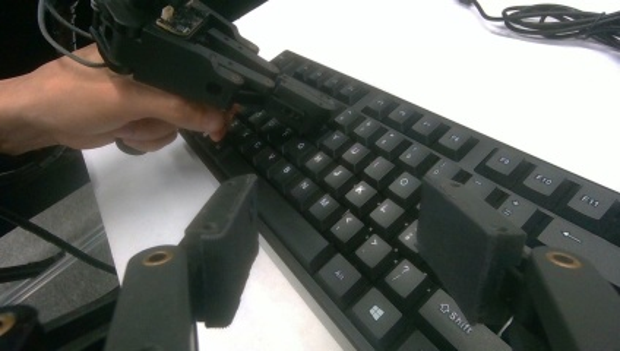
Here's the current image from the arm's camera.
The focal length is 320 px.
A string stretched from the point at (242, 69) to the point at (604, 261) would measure 19 centimetres.
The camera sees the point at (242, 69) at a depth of 18 centimetres.
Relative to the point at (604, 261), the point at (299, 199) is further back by 6 centimetres.
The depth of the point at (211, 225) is 7 centimetres.
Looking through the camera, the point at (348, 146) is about 20 centimetres away.
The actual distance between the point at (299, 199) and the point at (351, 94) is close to 9 centimetres.
